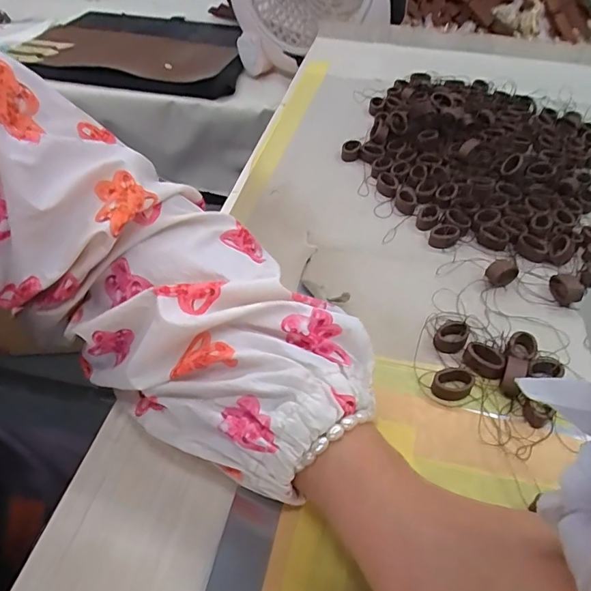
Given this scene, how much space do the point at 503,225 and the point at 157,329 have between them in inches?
10.08

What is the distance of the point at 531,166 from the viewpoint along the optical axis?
1.242ft

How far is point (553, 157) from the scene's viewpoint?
396mm

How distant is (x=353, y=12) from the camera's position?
2.142 ft

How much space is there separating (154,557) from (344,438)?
0.327 feet

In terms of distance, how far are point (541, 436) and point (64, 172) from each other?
0.251m

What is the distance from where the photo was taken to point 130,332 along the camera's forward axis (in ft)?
0.708

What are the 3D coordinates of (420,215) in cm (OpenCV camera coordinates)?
(9.2, -5.9, 35.2)

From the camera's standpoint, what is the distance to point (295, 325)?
19.3cm

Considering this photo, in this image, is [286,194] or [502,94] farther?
[502,94]

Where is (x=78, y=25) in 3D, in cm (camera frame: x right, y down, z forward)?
(-39.2, -48.8, 86.1)

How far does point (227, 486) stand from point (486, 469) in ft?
0.400

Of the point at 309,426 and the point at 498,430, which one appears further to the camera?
the point at 498,430

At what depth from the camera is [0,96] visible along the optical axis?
18.4 cm

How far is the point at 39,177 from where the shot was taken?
0.189 m

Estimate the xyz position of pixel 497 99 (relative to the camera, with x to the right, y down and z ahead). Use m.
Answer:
(0.199, -0.192, 0.469)

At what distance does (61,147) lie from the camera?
200 millimetres

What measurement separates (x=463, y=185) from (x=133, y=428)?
0.286 meters

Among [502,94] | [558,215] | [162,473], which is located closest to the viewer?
[162,473]

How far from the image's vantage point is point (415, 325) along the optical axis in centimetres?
27.8

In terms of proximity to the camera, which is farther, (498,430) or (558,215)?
(558,215)

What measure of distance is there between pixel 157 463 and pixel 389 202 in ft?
0.815

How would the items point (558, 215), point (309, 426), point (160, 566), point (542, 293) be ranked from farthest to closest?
point (558, 215), point (542, 293), point (160, 566), point (309, 426)
